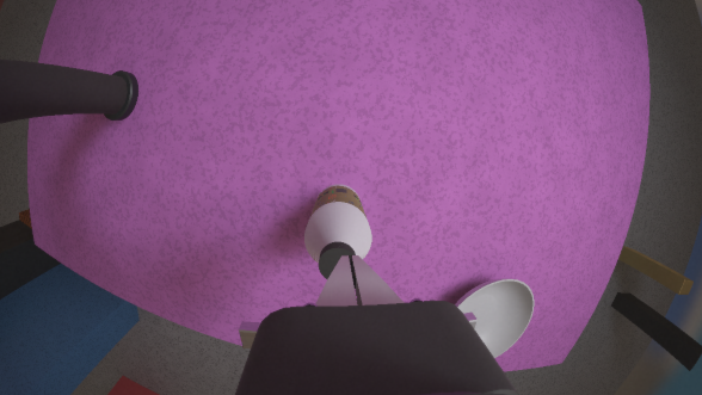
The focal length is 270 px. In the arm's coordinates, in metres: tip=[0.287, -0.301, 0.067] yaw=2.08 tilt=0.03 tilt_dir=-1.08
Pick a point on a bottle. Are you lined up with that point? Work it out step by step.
Bottle: pixel (337, 228)
Where the gripper would land: (345, 214)
Gap right in the picture ≈ -0.008 m
Gap up in the picture ≈ -0.008 m
Picture right, in the arm's axes = (cos(yaw), sin(yaw)) = (cos(2.08), sin(2.08)) = (-0.487, 0.873)
Picture up, in the arm's axes = (-sin(yaw), cos(yaw)) = (-0.873, -0.487)
Move = gap right × picture right + gap up × picture up = -0.008 × (-0.487, 0.873) + (-0.008) × (-0.873, -0.487) = (0.011, -0.003) m
Target = tip + move = (0.287, -0.301) + (0.011, -0.003) = (0.298, -0.304) m
Distance to move = √(0.011² + (-0.003)²) = 0.011 m
Lined up (within 0.02 m)? 0.011 < 0.02, so yes
